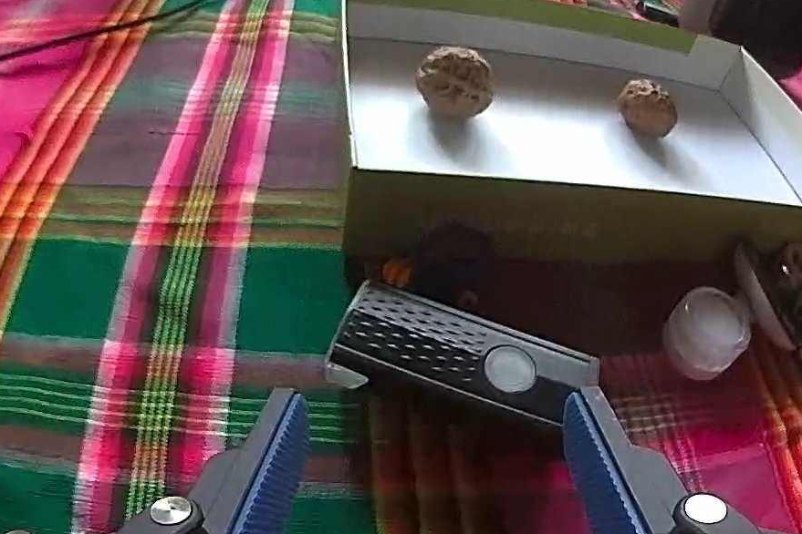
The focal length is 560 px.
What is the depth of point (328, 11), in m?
0.281
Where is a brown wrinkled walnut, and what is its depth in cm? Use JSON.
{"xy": [453, 78], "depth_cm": 21.4}
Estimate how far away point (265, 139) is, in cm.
20.4
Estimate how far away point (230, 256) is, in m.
0.167
